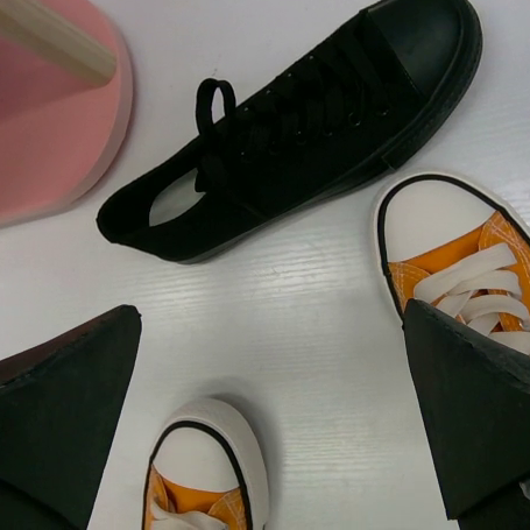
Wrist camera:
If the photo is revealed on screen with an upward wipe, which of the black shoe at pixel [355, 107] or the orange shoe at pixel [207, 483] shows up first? the orange shoe
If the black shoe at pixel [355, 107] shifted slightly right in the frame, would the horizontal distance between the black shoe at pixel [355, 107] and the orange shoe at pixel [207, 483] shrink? no
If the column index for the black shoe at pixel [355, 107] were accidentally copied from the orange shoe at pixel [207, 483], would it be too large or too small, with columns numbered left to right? too small
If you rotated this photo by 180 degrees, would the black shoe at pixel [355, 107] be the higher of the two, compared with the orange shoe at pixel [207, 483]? no
